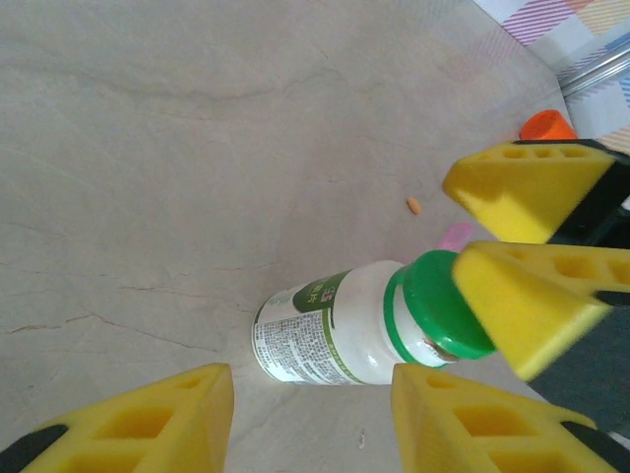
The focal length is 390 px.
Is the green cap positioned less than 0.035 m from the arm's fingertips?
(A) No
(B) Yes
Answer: A
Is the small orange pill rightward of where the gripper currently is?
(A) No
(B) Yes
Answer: B
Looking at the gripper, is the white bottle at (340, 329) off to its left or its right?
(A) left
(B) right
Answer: B
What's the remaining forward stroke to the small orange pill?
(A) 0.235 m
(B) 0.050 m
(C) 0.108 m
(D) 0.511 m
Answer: A
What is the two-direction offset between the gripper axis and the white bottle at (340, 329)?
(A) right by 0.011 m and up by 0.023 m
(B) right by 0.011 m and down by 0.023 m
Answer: B
